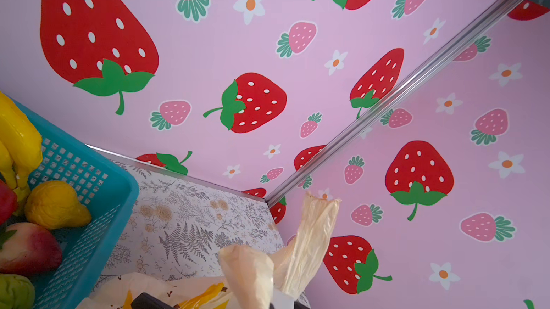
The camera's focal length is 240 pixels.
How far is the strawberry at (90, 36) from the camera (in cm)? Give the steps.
True size ≈ 16.1 cm
Edges: (59, 75), (120, 0)
Apparent size = sqrt((120 - 59)^2 + (75 - 0)^2) = 97 px
Depth = focal length * true size / apparent size = 240 * 16.1 / 97 = 39.8 cm
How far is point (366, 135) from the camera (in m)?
0.83
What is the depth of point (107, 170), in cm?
38.2
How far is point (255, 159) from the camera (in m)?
0.79
